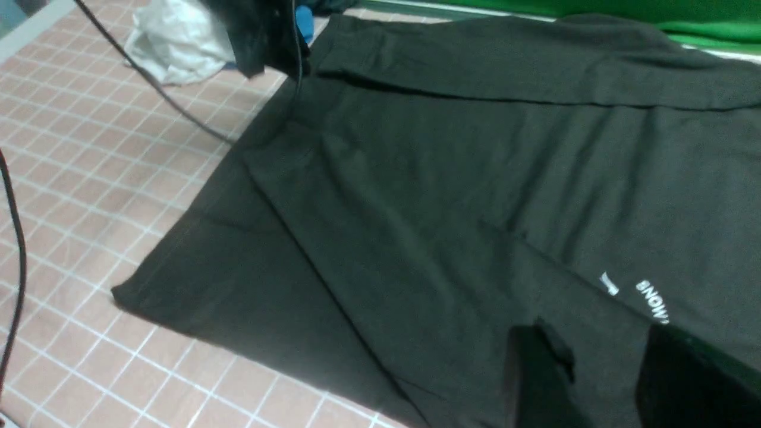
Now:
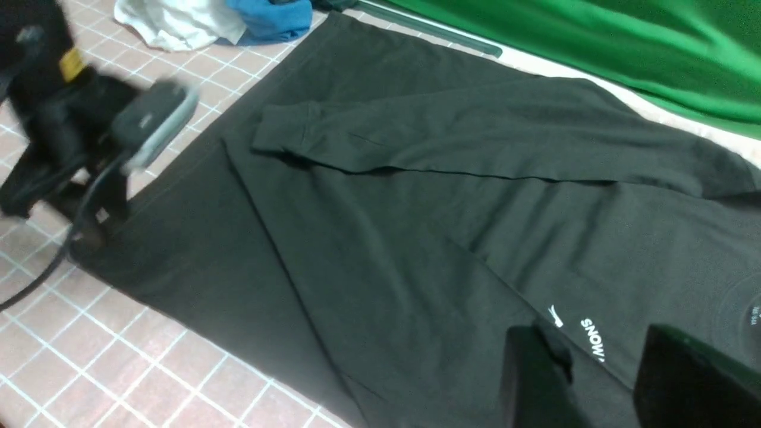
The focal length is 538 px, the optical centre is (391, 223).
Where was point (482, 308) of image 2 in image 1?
[529, 288]
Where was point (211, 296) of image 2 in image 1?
[255, 318]
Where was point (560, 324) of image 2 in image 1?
[615, 292]
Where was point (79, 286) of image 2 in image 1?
[129, 330]
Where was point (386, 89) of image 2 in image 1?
[397, 81]
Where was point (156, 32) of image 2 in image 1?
[165, 68]
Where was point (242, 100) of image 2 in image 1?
[257, 120]
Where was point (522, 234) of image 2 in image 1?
[560, 204]
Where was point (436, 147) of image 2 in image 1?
[456, 130]
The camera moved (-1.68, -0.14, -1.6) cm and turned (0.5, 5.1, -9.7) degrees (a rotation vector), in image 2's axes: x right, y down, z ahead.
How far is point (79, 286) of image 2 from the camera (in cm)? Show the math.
Same point in image 1: (129, 330)
Lens distortion: small
Without the rotation = (129, 330) rotated by (-0.5, -5.1, 9.7) degrees = (51, 288)
Shift in x = 51 − 79 = -28 px
Pixels from centre = 51 − 391 = -340 px
Depth = (focal length × move right − pixels from centre × move ahead) / shift = (538 × (-1.68) − (-340) × (-1.6)) / (-28) = (-903.84 − 544) / (-28) = -1447.84 / (-28) = 51.7 cm
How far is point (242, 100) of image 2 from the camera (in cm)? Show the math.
Same point in image 1: (257, 120)
Lens distortion: small
Without the rotation = (257, 120) rotated by (-0.5, -5.1, 9.7) degrees = (225, 97)
Shift in x = 225 − 242 = -17 px
Pixels from centre = 225 − 391 = -166 px
Depth = (focal length × move right − pixels from centre × move ahead) / shift = (538 × (-1.68) − (-166) × (-1.6)) / (-17) = (-903.84 − 265.6) / (-17) = -1169.44 / (-17) = 68.8 cm
